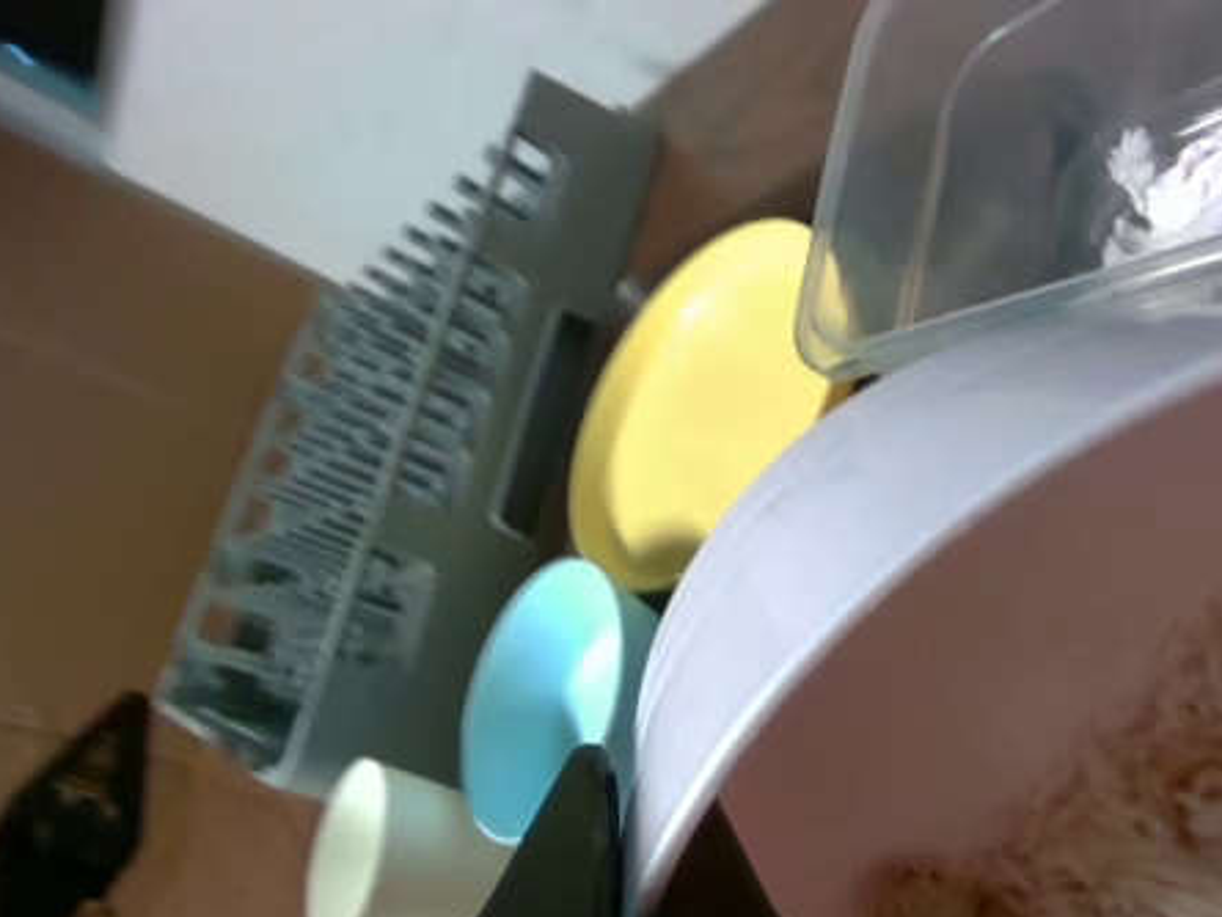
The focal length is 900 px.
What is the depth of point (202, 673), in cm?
83.7
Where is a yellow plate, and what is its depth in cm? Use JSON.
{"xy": [711, 395], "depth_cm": 43.0}
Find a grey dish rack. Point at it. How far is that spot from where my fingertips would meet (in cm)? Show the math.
Where the fingertips would meet: at (617, 820), depth ≈ 9.5 cm
Grey dish rack: at (372, 541), depth ≈ 48.2 cm
Forward = object depth − fingertip depth = 48.2 − 9.5 = 38.7 cm
Right of the fingertips ≈ -13.3 cm
Down from the fingertips ≈ -0.8 cm
Straight-line distance = √(forward² + right² + down²) = √(38.7² + (-13.3)² + (-0.8)²) = 40.9 cm
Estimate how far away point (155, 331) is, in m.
1.016
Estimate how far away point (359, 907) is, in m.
0.353
